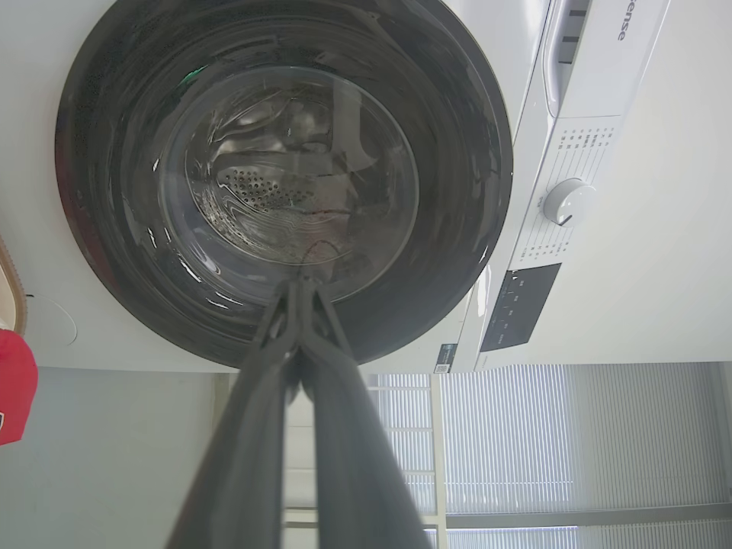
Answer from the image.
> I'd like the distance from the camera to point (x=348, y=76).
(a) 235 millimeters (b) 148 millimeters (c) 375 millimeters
(c)
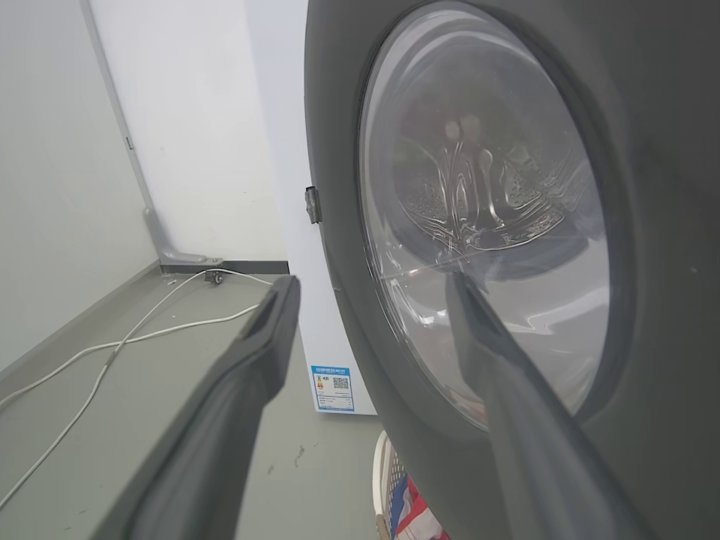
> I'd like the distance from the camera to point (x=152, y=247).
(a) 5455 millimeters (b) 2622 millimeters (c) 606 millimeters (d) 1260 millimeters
(d)
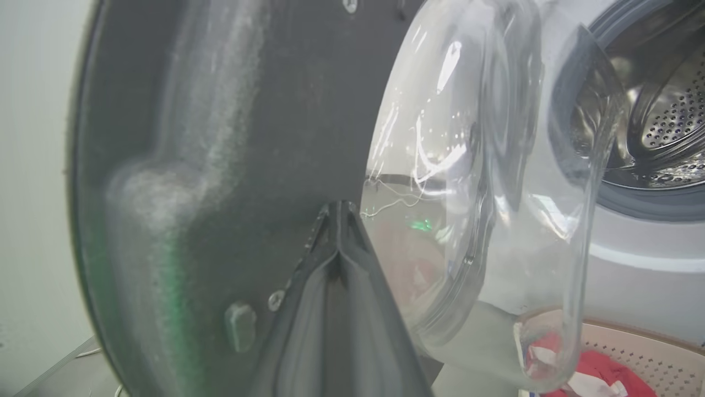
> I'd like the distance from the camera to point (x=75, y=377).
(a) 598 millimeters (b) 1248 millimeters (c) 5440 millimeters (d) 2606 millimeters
(a)
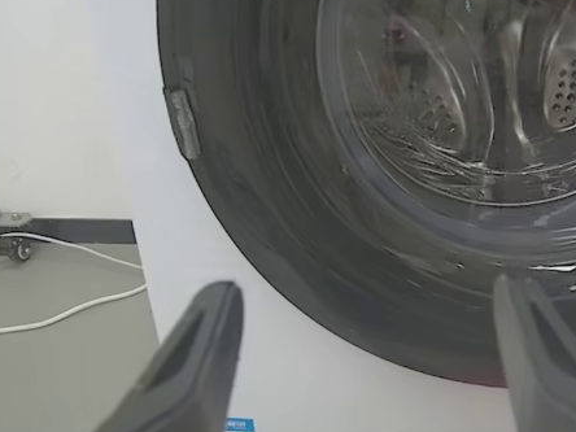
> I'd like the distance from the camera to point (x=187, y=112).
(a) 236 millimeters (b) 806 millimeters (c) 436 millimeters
(c)
